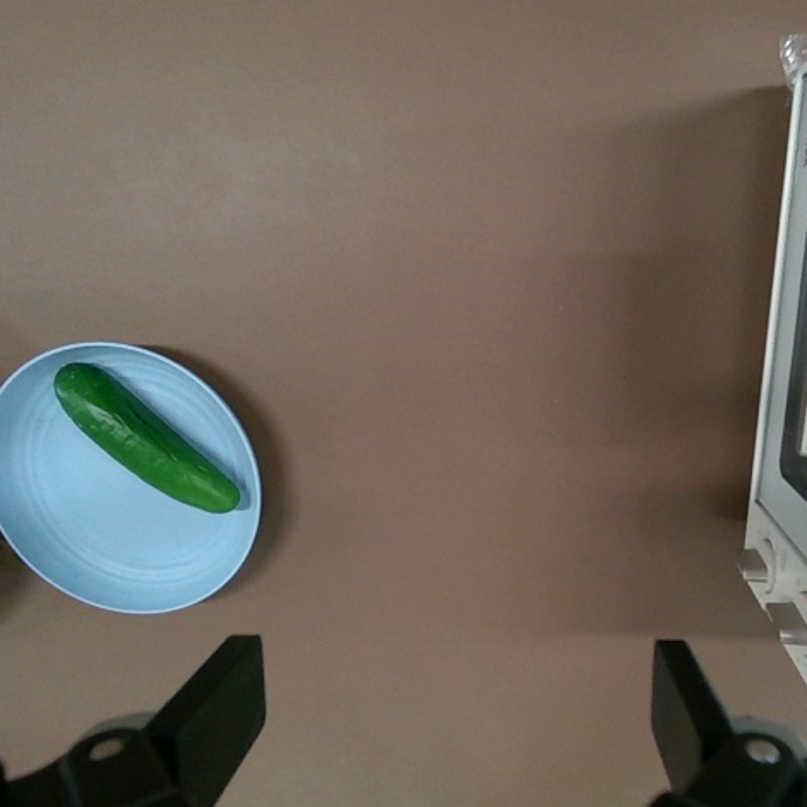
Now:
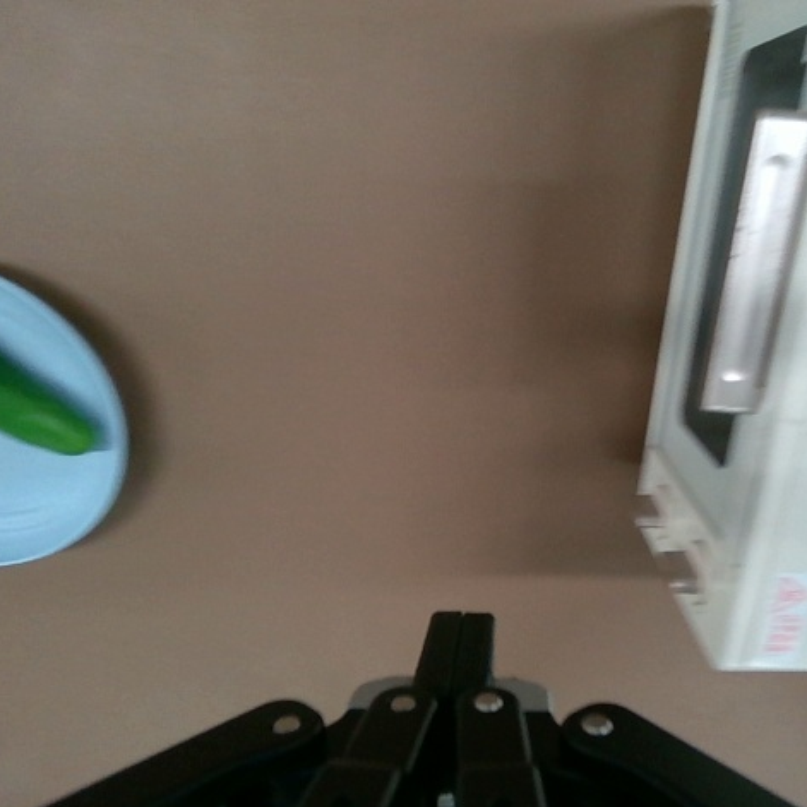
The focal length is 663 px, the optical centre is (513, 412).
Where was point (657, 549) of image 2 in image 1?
[764, 601]
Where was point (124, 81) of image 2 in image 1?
[273, 192]
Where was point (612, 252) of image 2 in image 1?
[704, 314]
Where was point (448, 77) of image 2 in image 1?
[545, 167]
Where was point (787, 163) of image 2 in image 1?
out of view
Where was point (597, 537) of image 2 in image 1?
[701, 595]
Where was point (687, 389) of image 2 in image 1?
[787, 441]
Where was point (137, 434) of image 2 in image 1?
[272, 494]
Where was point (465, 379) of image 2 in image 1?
[566, 439]
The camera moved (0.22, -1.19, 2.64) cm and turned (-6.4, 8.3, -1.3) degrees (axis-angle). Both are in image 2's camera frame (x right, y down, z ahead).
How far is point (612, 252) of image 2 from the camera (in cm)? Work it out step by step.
Match in image 1: (704, 314)
Lens distortion: small
With the camera's turn undone = (704, 314) rotated by (6.4, -8.3, 1.3) degrees = (609, 244)
Parallax in y = 244 - 252 = -8 px, too small to triangulate
Estimated depth ≈ 46.9 cm
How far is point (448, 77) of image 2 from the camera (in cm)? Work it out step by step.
Match in image 1: (545, 167)
Lens distortion: small
With the camera's turn undone = (545, 167) rotated by (6.4, -8.3, 1.3) degrees = (455, 78)
Parallax in x = 455 - 448 = 7 px, too small to triangulate
Estimated depth ≈ 42.1 cm
